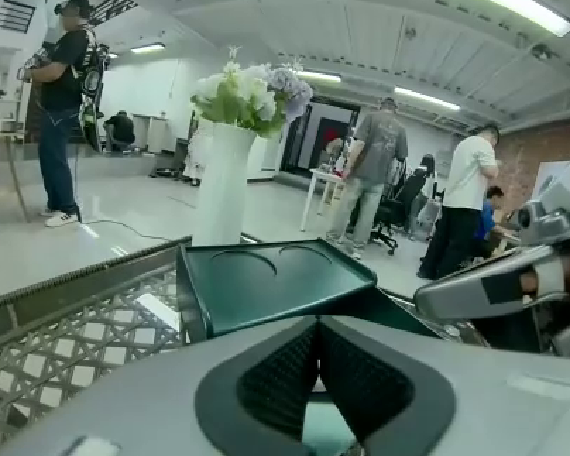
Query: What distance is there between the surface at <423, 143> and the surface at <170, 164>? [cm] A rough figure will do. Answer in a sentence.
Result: The actual distance between the surface at <423, 143> and the surface at <170, 164> is close to 527 cm.
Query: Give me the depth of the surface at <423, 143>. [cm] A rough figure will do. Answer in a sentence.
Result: The surface at <423, 143> appears at a camera distance of 385 cm.
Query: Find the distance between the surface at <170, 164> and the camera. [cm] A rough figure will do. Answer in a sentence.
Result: The surface at <170, 164> lies at roughly 377 cm from the camera.
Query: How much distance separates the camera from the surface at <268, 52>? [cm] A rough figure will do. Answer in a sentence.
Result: The surface at <268, 52> has a depth from the camera of 351 cm.
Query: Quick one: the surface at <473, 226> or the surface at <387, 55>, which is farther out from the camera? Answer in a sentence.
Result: Comparing how far the surface at <387, 55> and the surface at <473, 226> are from the camera, the farther is the surface at <387, 55>.
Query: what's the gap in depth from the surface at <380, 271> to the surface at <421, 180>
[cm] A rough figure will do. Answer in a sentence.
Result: Relative to the camera, the surface at <421, 180> is deeper than the surface at <380, 271> by 33 cm.
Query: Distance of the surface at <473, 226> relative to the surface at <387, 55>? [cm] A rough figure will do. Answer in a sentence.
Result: The vector from the surface at <387, 55> to the surface at <473, 226> has a length of 301 cm.
